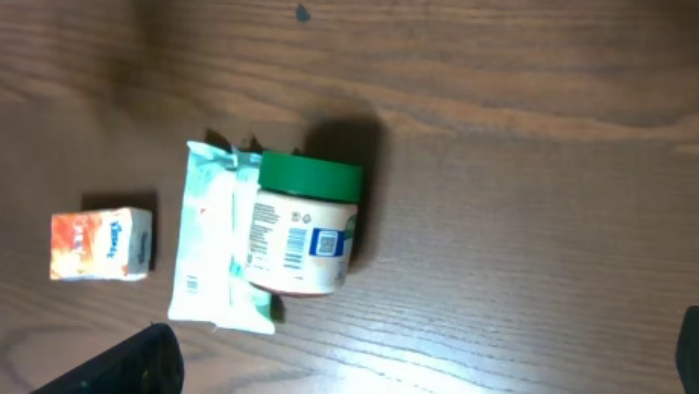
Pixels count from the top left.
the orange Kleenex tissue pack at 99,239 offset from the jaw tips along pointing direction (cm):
24
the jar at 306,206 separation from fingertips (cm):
21
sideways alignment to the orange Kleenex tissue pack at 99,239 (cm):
left: 24
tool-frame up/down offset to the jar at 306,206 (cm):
down: 6
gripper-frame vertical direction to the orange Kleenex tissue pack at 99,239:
down
